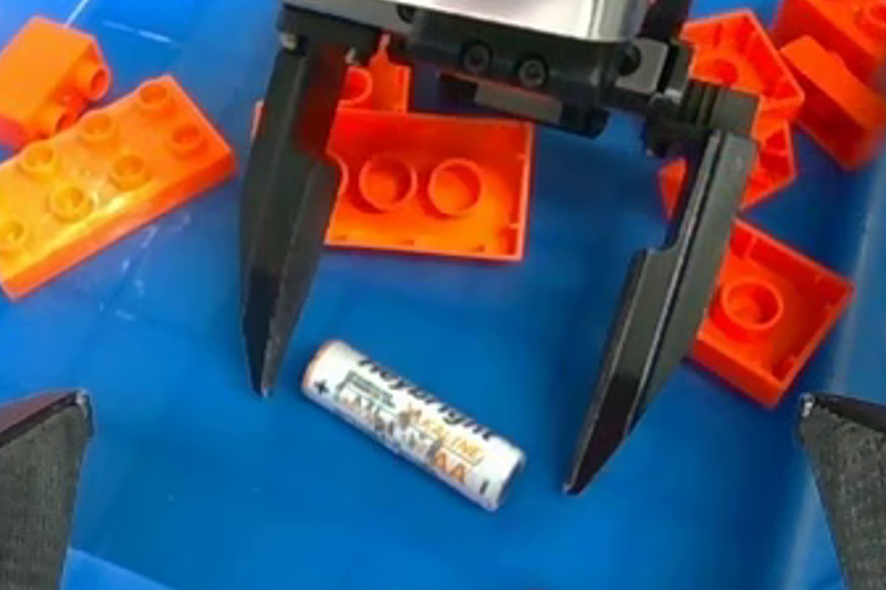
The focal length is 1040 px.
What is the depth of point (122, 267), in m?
0.233
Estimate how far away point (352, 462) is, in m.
0.210
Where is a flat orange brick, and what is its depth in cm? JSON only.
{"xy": [431, 198], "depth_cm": 22.2}
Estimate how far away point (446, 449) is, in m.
0.197
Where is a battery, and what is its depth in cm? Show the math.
Pixel: (415, 420)
Edge pixels: (308, 363), (509, 483)
Apparent size = √((509 − 308)² + (483 − 363)²) = 234 px
Physical size ≈ 4.6 cm
Depth = focal length × physical size / apparent size = 1040 × 4.6 / 234 = 20.4 cm
